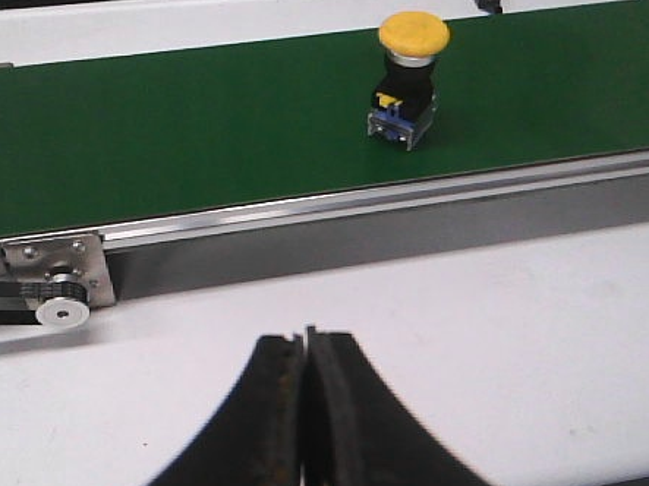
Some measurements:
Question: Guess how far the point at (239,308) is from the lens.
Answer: Its depth is about 44 cm.

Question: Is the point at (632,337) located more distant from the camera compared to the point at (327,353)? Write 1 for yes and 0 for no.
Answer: 1

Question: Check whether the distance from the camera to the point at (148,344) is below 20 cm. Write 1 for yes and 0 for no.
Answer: 0

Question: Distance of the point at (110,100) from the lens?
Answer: Depth: 45 cm.

